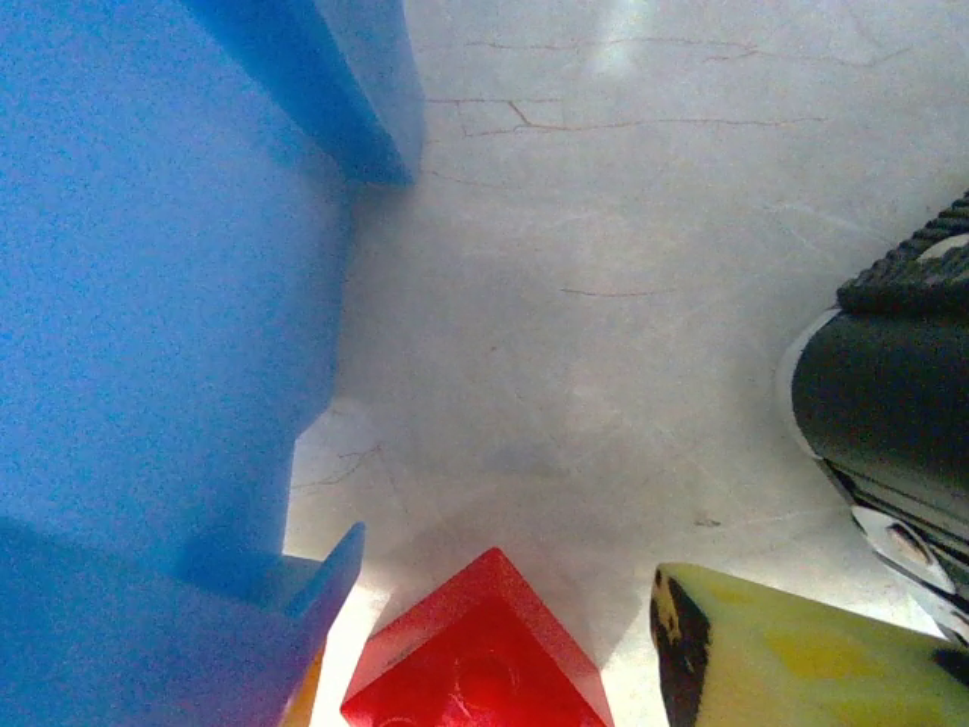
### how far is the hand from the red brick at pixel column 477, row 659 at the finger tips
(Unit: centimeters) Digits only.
1.0

